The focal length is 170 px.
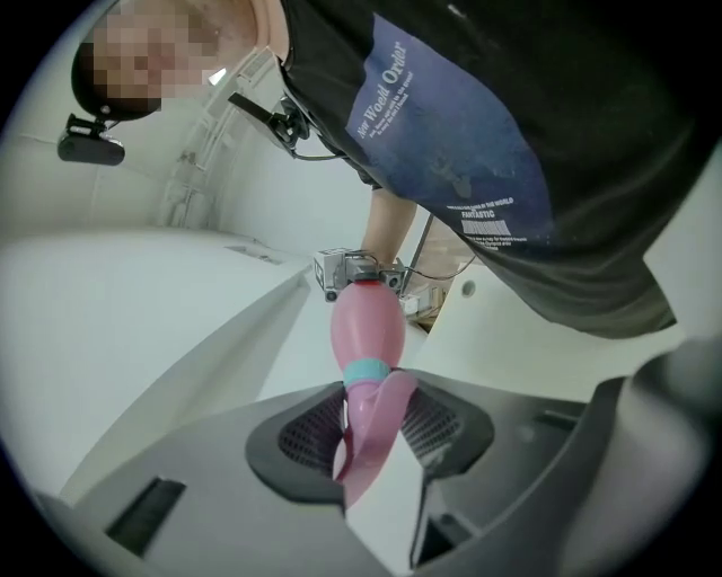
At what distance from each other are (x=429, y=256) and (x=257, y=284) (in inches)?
82.63

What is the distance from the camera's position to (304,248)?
220.5cm

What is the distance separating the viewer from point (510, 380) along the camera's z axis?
31.5 cm

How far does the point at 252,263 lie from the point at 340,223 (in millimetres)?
1370

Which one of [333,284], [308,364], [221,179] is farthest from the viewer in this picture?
[221,179]

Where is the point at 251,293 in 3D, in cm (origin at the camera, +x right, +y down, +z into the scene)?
(-49.1, 2.9, 66.1)

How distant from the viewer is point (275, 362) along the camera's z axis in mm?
571

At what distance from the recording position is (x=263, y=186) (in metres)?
1.952

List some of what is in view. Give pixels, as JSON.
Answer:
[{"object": "teal collar", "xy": [366, 374]}]

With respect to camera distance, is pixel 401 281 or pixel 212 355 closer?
pixel 401 281

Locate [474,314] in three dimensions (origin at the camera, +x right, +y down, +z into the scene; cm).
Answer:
(36.2, 9.2, 50.0)

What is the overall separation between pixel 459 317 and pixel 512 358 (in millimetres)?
241

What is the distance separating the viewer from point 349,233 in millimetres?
2251

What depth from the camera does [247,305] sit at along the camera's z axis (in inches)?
21.80

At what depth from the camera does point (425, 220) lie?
2449mm

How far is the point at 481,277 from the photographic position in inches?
20.50

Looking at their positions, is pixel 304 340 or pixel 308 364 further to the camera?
pixel 304 340

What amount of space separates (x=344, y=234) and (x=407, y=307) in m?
1.311
